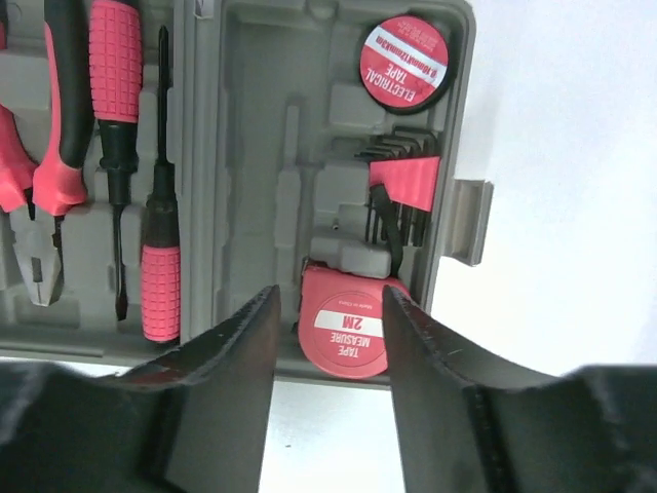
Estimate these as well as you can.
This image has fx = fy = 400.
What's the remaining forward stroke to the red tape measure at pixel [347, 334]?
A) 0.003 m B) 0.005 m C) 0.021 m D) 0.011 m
C) 0.021 m
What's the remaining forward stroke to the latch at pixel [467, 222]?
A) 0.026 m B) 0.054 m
B) 0.054 m
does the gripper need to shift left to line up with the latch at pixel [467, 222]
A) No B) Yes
A) No
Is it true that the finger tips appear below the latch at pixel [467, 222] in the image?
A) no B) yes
B) yes
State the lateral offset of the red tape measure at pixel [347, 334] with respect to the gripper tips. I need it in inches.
0.4 in to the right
